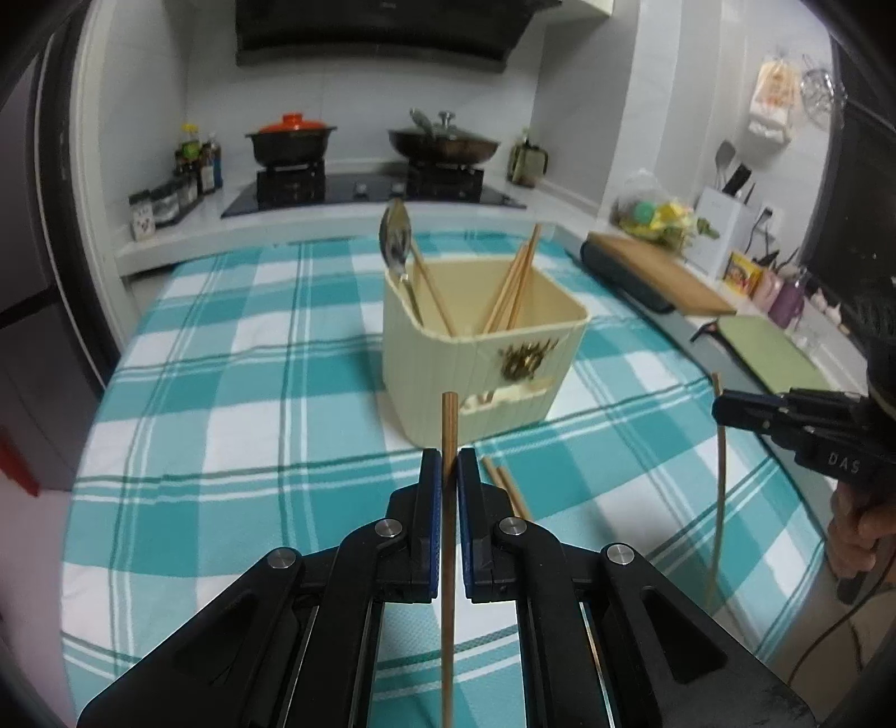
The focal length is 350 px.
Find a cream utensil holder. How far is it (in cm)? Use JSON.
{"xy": [482, 359], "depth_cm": 24.7}
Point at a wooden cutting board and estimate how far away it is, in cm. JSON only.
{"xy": [661, 269], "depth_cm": 58.4}
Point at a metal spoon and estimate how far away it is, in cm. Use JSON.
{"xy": [396, 241], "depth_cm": 27.7}
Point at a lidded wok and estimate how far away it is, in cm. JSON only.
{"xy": [443, 139], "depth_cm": 71.3}
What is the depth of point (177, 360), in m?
0.340
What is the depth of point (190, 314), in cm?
41.4
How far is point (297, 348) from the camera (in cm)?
38.7
